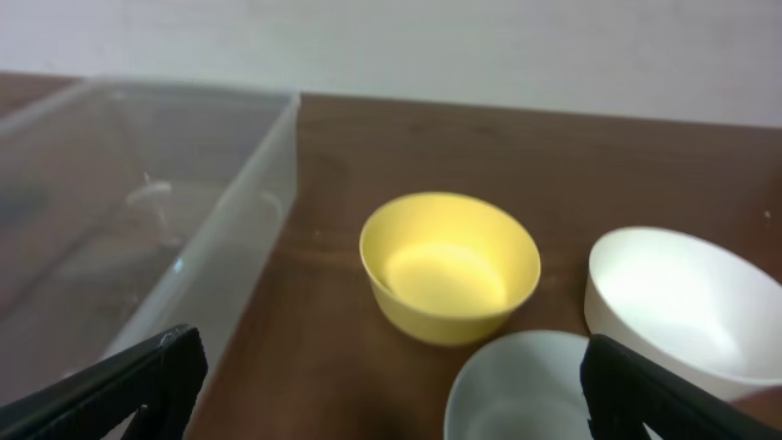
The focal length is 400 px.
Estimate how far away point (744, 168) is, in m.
0.463
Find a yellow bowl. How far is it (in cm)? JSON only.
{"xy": [449, 252], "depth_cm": 32.2}
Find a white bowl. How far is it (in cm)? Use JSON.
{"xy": [682, 301], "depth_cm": 28.5}
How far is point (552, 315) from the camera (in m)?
0.280
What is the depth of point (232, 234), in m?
0.227
